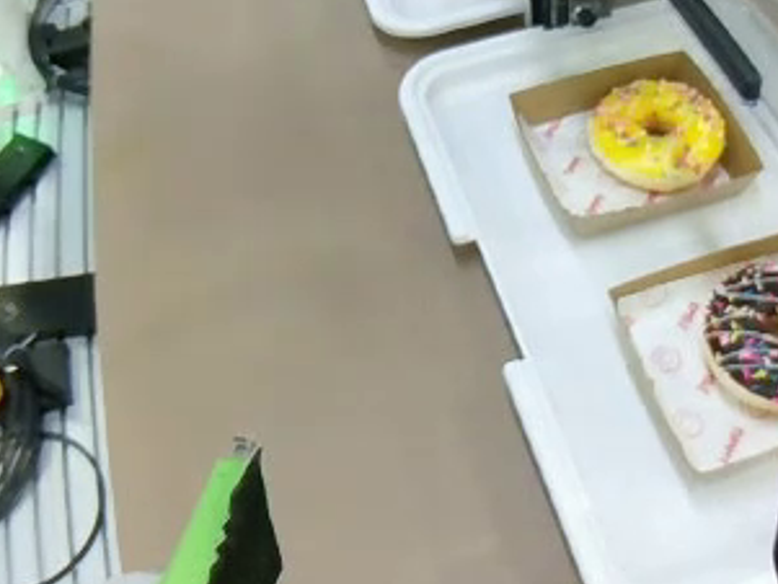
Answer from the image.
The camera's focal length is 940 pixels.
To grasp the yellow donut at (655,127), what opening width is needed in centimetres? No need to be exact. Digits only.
9
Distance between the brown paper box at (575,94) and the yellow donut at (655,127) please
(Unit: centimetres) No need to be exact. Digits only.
7
